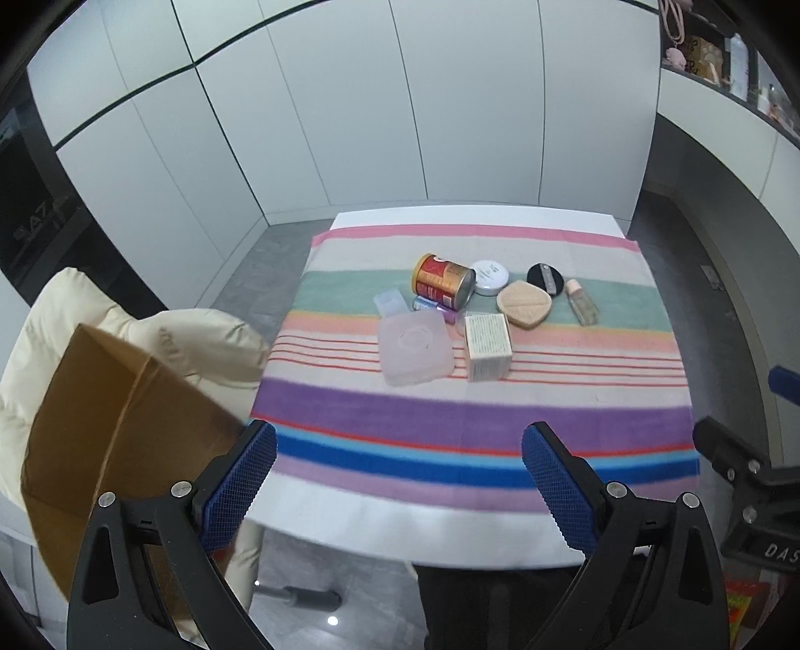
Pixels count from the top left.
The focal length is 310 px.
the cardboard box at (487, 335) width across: 45 millimetres
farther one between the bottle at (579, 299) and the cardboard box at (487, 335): the bottle
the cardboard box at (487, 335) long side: 70 millimetres
